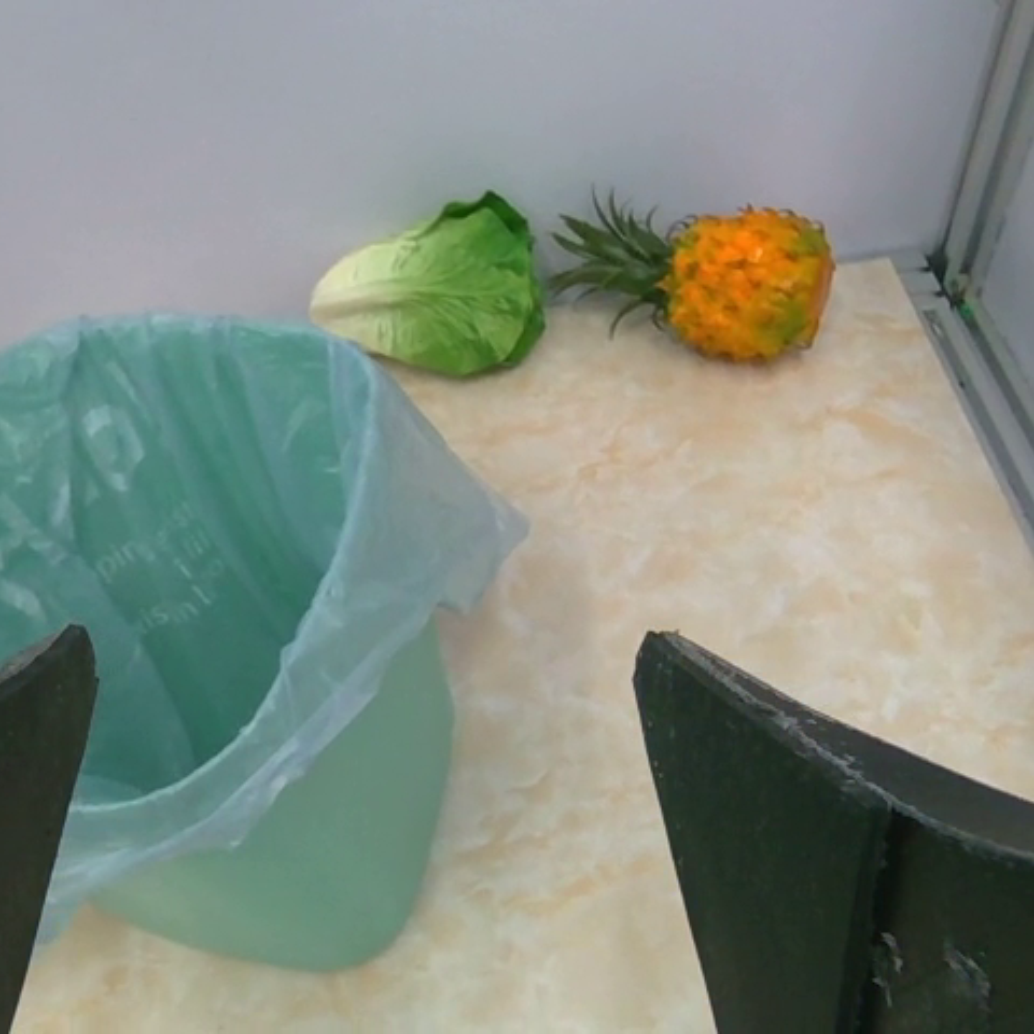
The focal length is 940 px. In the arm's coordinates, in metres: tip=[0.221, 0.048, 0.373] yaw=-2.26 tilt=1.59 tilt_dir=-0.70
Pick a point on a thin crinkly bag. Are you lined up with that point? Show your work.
Thin crinkly bag: pixel (175, 483)
Going straight down, the gripper lands: below the picture
Gap right in the picture ≈ -0.136 m
Gap up in the picture ≈ 0.223 m
Picture right, in the arm's axes = (cos(yaw), sin(yaw)) = (cos(-2.26), sin(-2.26)) = (-0.636, -0.772)
Picture up, in the arm's axes = (-sin(yaw), cos(yaw)) = (0.772, -0.636)
Move = gap right × picture right + gap up × picture up = -0.136 × (-0.636, -0.772) + 0.223 × (0.772, -0.636) = (0.259, -0.037) m
Goal = tip + move = (0.221, 0.048) + (0.259, -0.037) = (0.480, 0.011) m
Length of the move = √(0.259² + (-0.037)²) = 0.262 m
Lined up (within 0.02 m)? 0.262 ≥ 0.02, so no
